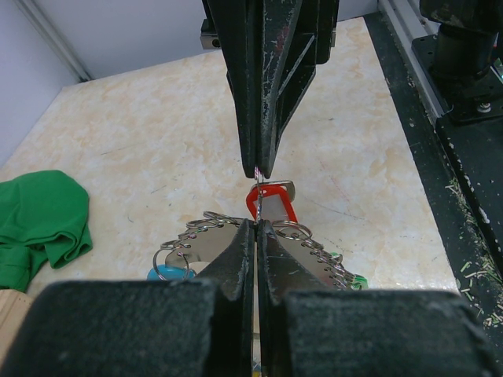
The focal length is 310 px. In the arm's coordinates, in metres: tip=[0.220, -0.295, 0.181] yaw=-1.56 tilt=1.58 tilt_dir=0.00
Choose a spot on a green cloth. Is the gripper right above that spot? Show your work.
Green cloth: at (44, 206)
Where the gripper would land: (318, 327)
Offset right in the image ~ -0.356 m
Offset up in the image ~ 0.177 m
Image right, in the arm's axes = (cos(yaw), sin(yaw)) = (cos(-1.56), sin(-1.56)) = (0.011, -1.000)
Image up, in the arm's axes = (-sin(yaw), cos(yaw)) = (1.000, 0.011)
Move = offset right * image right + offset up * image up = -0.356 * (0.011, -1.000) + 0.177 * (1.000, 0.011) = (0.173, 0.358) m
Target = tip + move = (0.220, -0.295) + (0.173, 0.358) = (0.393, 0.063) m
Length of the move = sqrt(0.173**2 + 0.358**2) = 0.398 m
Lined up (within 0.02 m)? 0.398 >= 0.02, so no
